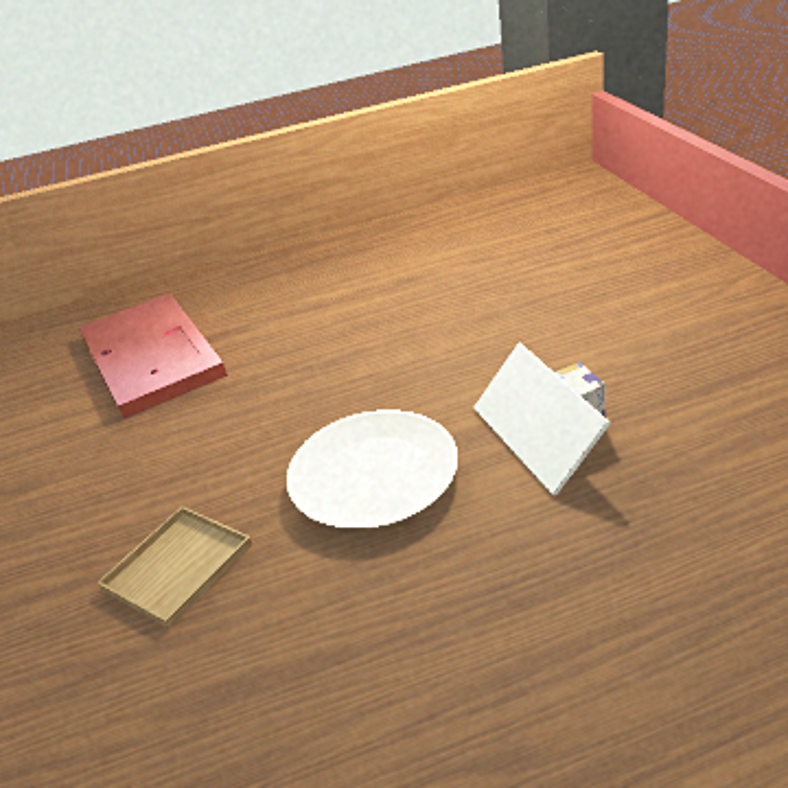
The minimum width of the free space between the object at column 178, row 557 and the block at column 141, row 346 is 7.7 inches.
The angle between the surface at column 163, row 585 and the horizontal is 0 degrees.
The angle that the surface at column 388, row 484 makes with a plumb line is 90 degrees.
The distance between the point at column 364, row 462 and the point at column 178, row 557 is 7.5 inches.
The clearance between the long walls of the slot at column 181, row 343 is 0.9 inches.
